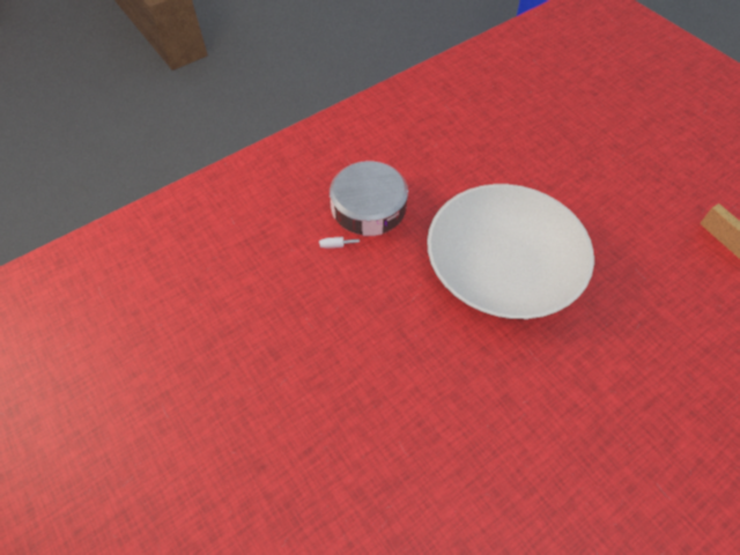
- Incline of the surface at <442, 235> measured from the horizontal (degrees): 48°
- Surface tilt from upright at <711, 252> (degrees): 90°
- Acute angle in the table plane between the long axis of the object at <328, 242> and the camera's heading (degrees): 85°
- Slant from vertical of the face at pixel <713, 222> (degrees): 0°
